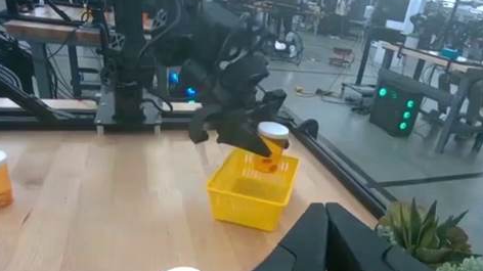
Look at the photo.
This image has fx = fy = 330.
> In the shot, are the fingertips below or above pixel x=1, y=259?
above
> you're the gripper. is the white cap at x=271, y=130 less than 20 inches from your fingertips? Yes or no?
yes
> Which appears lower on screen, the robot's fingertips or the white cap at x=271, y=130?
the robot's fingertips
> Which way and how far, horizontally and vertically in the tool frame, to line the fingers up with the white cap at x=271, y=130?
1.3 inches to the left, then 2.6 inches down
